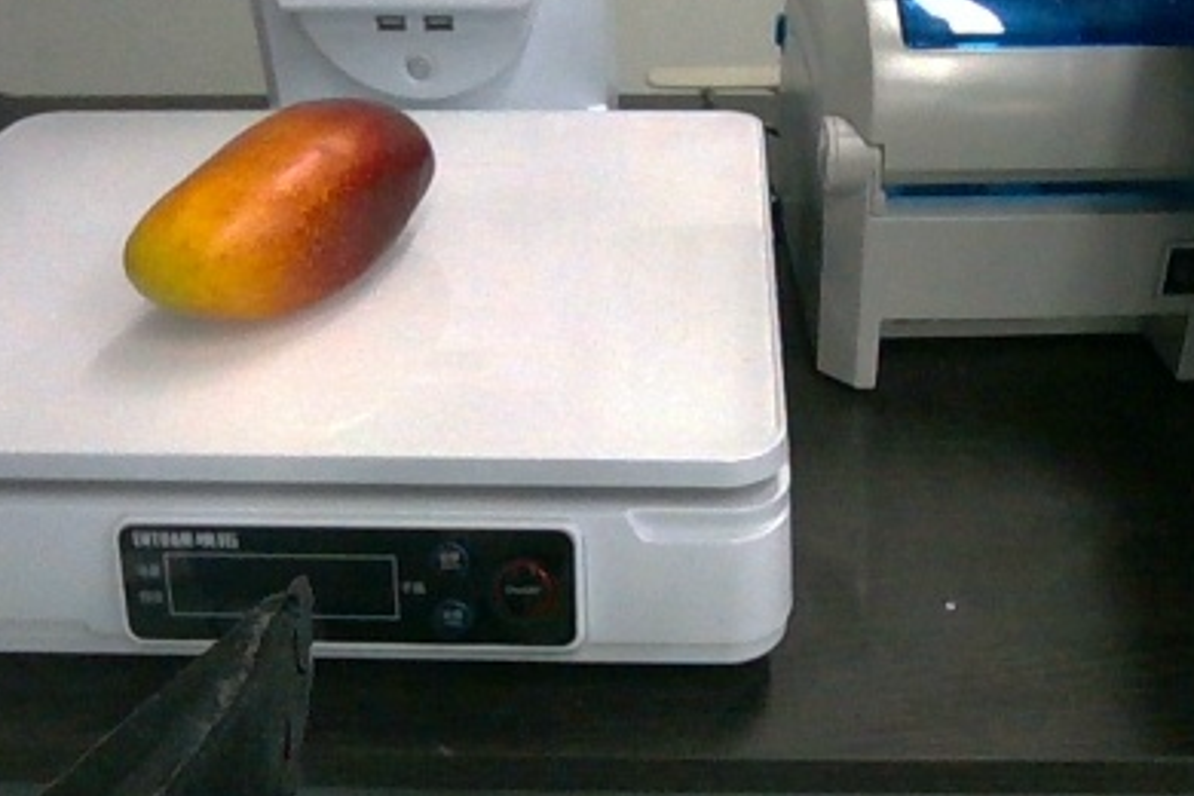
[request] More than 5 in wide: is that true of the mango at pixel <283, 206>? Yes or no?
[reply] No.
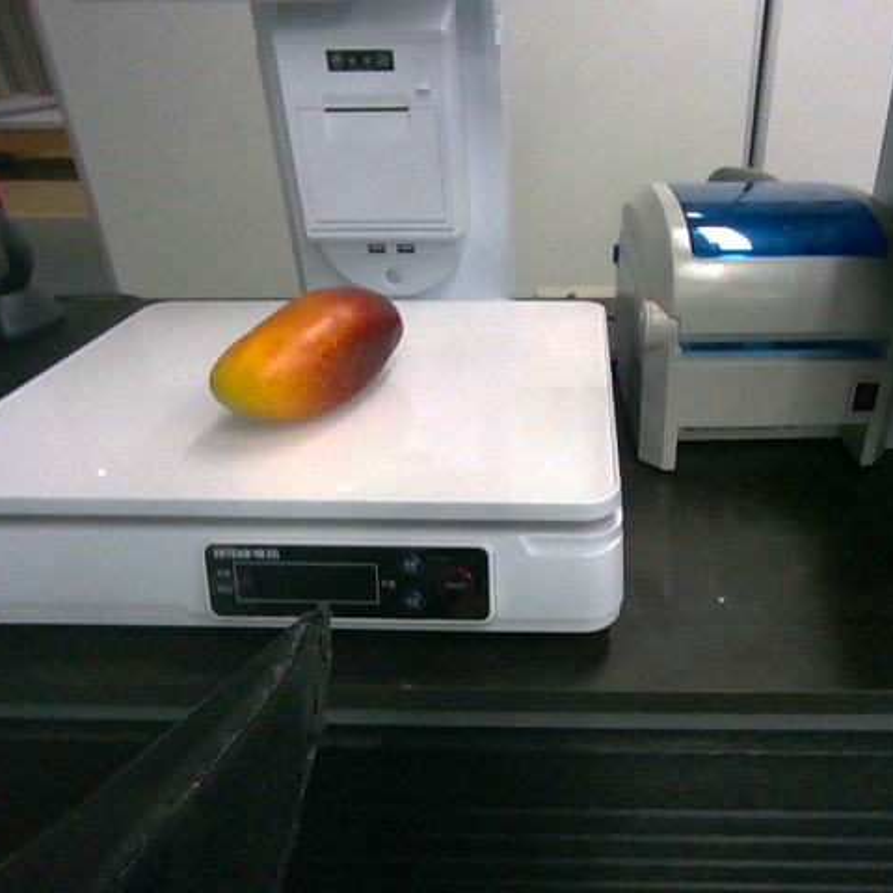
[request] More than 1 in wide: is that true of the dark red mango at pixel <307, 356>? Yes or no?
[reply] Yes.
